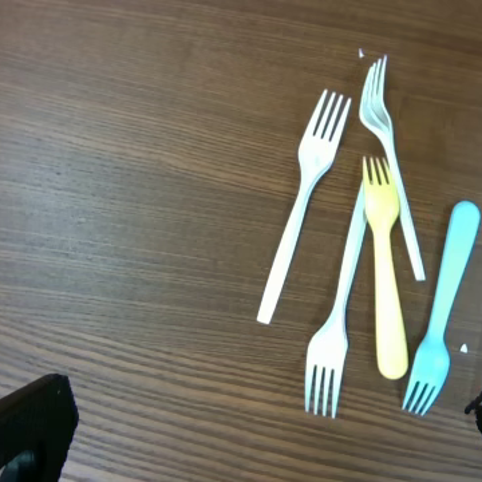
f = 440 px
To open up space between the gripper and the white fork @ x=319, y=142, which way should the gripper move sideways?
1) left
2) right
1) left
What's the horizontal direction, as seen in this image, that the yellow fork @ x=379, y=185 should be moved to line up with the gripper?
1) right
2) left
2) left
